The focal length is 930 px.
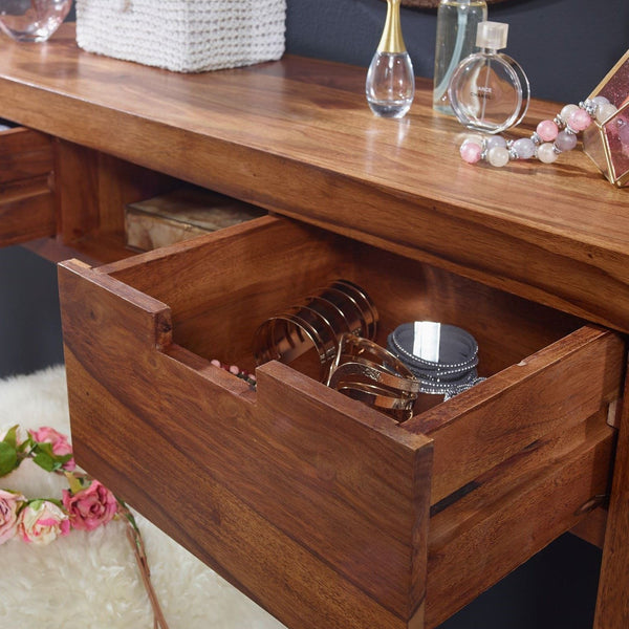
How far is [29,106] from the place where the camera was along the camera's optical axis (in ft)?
3.96

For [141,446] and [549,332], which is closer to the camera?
[141,446]

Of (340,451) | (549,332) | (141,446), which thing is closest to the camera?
(340,451)

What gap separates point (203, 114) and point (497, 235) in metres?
0.44

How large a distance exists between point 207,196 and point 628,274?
0.70 metres

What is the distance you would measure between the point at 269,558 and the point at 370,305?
1.28 ft

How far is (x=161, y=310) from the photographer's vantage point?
740 mm

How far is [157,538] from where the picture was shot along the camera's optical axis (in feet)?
4.51

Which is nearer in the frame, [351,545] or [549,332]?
[351,545]

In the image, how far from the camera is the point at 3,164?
1.21 meters

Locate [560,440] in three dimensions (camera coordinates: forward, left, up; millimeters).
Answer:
(744, -198, -102)

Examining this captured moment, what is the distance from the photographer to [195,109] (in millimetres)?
1082

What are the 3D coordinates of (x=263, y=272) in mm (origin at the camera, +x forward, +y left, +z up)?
(975, 54, 45)

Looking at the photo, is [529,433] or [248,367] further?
[248,367]

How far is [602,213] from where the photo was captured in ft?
2.48

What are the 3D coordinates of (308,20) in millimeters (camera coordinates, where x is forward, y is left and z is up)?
(1421, 9, 452)

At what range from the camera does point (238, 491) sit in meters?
0.71

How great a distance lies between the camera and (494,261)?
77cm

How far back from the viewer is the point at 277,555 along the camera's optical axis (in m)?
0.69

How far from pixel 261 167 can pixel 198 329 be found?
18 cm

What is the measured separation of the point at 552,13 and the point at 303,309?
498 mm

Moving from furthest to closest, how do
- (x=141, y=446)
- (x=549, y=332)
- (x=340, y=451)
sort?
1. (x=549, y=332)
2. (x=141, y=446)
3. (x=340, y=451)

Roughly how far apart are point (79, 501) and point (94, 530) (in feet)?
0.16
